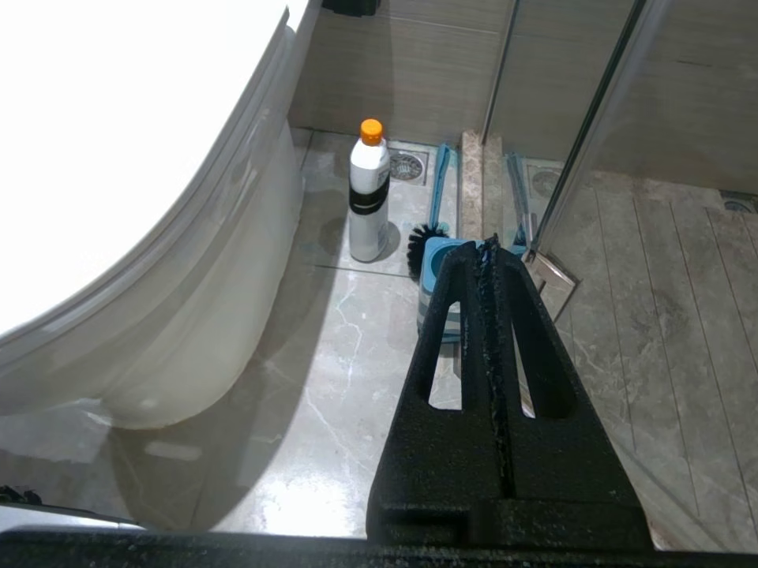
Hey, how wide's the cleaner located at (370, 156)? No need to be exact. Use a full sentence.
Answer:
The width of the cleaner located at (370, 156) is 6 cm.
